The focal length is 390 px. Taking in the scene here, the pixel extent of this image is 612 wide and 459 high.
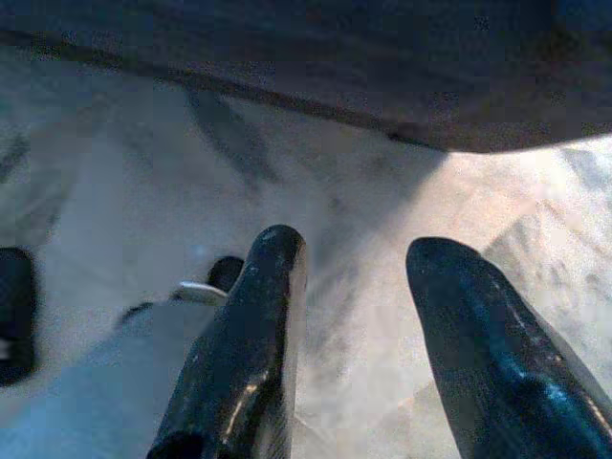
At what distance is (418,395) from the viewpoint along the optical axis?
0.66 meters

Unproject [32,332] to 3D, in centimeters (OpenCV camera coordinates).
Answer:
(-40.9, 16.0, 57.5)

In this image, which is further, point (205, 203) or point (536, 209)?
point (536, 209)

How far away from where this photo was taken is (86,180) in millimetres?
583

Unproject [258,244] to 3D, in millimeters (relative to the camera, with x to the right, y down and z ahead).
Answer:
(-12, 5, 94)

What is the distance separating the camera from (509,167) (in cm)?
67.8

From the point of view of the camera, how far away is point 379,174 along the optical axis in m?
0.64

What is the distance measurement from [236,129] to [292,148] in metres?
0.09

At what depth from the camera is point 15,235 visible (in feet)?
1.87

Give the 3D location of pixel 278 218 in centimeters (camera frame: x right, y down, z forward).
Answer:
(-4.5, -1.1, 62.1)

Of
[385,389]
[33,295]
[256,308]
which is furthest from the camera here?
[385,389]

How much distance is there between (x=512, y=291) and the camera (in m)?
0.07

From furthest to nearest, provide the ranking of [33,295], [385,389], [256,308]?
1. [385,389]
2. [33,295]
3. [256,308]

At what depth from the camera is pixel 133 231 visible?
1.948ft

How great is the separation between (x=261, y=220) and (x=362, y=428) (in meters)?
0.39

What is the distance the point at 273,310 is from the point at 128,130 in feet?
2.00

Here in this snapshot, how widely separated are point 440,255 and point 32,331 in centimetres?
67.2

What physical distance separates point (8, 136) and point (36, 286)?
0.23m

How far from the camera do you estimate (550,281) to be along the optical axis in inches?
27.44

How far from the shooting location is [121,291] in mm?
593

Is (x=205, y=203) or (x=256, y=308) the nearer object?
(x=256, y=308)

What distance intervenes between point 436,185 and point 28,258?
0.65m
